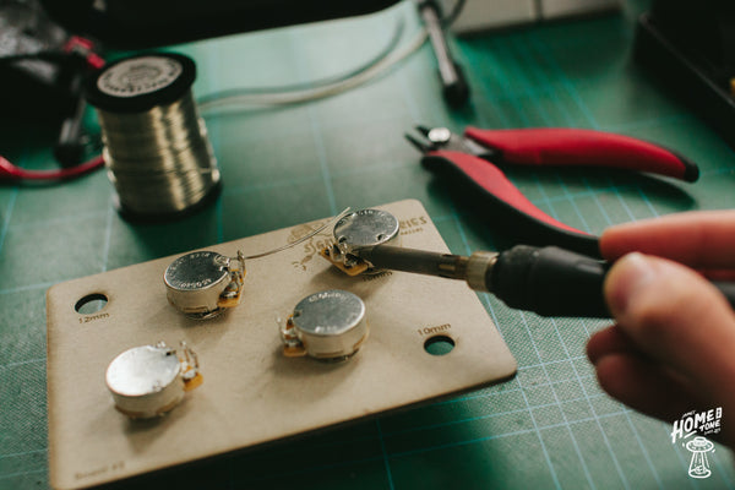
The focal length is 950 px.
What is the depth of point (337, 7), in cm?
37.7
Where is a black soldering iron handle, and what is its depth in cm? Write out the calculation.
Position in the image: (549, 282)
Edges: (488, 271), (602, 290)
Size in pixels = sqrt((602 - 488)^2 + (290 - 271)^2) = 116 px
Physical size ≈ 3.5 cm
Depth = focal length * physical size / size in pixels = 950 * 3.5 / 116 = 28.7 cm
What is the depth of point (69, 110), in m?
0.467
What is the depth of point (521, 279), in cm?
29.0
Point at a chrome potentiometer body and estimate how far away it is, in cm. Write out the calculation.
Position in the image: (152, 379)
Edges: (110, 392), (197, 364)
Size in pixels = sqrt((197 - 110)^2 + (392 - 364)^2) = 91 px
Physical size ≈ 2.9 cm
Depth = focal length * physical size / size in pixels = 950 * 2.9 / 91 = 30.3 cm
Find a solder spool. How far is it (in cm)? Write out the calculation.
Position in the image: (153, 136)
Edges: (132, 56), (174, 216)
Size in pixels = sqrt((174 - 132)^2 + (216 - 56)^2) = 165 px
Physical size ≈ 6.7 cm
Depth = focal length * physical size / size in pixels = 950 * 6.7 / 165 = 38.6 cm
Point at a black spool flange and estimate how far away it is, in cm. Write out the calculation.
Position in the image: (141, 82)
Edges: (85, 94), (195, 70)
Size in pixels = sqrt((195 - 85)^2 + (94 - 70)^2) = 113 px
Physical size ≈ 4.5 cm
Depth = focal length * physical size / size in pixels = 950 * 4.5 / 113 = 37.8 cm
